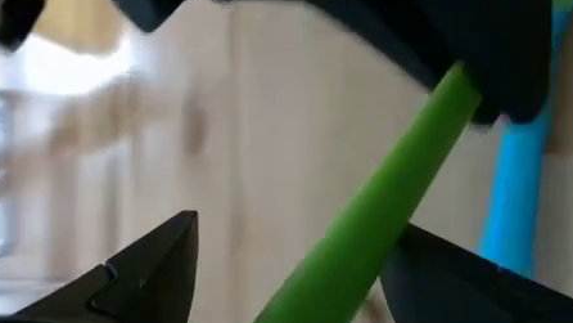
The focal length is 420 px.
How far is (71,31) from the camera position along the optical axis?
0.303 metres

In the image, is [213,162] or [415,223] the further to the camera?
[213,162]

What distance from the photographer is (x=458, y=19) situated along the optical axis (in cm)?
9.6

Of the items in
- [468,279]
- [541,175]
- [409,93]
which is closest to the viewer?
[468,279]

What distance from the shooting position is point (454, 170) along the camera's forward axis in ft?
0.542

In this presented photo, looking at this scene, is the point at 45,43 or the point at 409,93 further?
the point at 45,43

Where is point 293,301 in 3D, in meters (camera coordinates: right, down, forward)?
(0.001, 0.024, 0.071)

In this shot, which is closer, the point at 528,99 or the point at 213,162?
the point at 528,99

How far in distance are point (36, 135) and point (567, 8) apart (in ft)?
1.117

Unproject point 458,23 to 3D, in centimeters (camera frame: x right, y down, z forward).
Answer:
(3.8, -3.1, 9.7)

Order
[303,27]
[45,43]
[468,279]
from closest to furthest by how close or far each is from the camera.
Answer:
[468,279] → [303,27] → [45,43]

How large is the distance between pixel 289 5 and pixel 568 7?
4.45 inches

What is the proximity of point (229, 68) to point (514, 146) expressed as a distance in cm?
13.9

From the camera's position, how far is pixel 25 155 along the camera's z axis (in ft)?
1.059

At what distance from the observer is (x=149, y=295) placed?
67mm

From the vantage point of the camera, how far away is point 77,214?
28.1 centimetres

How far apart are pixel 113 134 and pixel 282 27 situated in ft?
0.447

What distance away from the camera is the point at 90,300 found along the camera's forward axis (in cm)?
5.9

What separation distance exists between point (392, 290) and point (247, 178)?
0.412ft

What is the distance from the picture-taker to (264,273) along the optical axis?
8.00 inches

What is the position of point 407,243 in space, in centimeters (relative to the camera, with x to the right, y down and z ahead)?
(2.5, 1.7, 8.9)

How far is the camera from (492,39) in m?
0.098

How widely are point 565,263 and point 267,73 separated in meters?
0.144
